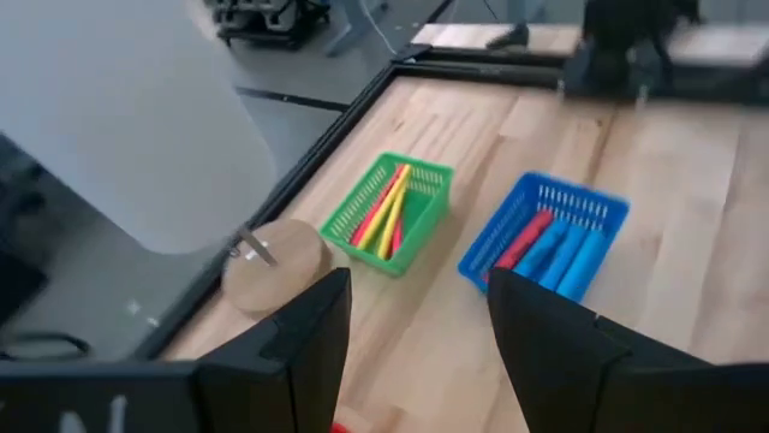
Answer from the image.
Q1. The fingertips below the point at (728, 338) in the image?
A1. No

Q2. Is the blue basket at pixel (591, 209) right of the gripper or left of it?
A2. Right

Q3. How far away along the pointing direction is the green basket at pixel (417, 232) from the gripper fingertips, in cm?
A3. Approximately 33.5 cm

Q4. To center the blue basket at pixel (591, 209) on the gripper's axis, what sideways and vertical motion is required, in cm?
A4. Right 21.1 cm / down 7.8 cm

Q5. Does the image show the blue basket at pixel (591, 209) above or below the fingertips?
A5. Above

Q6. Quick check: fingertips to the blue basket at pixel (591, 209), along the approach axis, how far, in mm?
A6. Approximately 305 mm

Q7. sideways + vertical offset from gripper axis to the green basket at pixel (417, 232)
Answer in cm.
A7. Right 2.4 cm / down 11.6 cm

